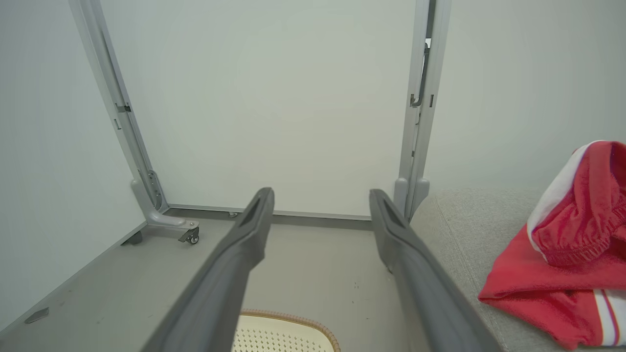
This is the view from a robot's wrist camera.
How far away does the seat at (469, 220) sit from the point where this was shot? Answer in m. ~0.398 m
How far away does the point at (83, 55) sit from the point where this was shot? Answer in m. ~0.663 m
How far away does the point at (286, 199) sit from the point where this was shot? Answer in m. ~0.908 m
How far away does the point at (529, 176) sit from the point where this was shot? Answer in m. ~0.709 m
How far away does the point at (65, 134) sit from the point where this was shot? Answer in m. ~0.635 m
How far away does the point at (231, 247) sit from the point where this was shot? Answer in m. ~0.079 m
